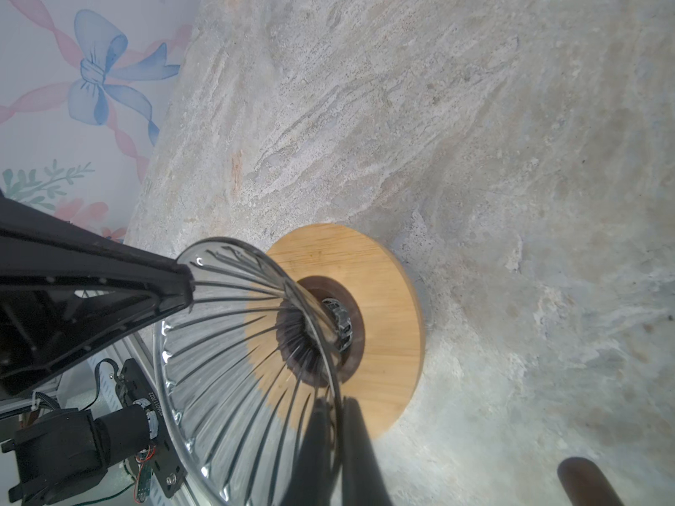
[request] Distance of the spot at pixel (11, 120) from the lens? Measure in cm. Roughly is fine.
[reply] 38 cm
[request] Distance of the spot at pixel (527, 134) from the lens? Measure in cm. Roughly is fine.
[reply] 21 cm
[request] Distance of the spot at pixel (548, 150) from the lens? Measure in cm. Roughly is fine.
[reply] 20 cm
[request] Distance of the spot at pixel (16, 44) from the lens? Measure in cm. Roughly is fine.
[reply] 35 cm
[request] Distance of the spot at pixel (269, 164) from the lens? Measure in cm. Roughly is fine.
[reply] 33 cm
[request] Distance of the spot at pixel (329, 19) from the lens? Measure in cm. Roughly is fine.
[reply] 30 cm
